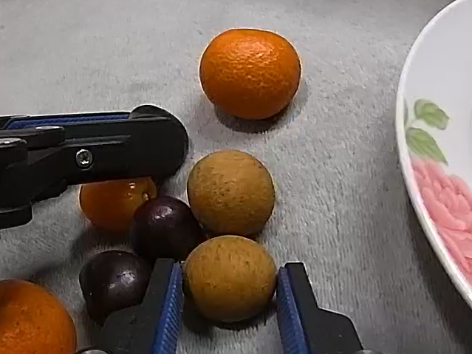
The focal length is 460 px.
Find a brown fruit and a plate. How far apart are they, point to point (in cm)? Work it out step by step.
Brown fruit: pixel (229, 278), depth ≈ 11.6 cm
Plate: pixel (414, 108), depth ≈ 12.4 cm
Gap in the image plane ≈ 7.1 cm
Depth gap = 12.4 − 11.6 = 0.8 cm
Total distance = √(gap in the image plane² + depth gap²) = √(7.1² + 0.8²) = 7.1 cm
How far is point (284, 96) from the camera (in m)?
0.162
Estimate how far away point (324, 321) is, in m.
0.093
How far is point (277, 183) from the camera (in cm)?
15.4
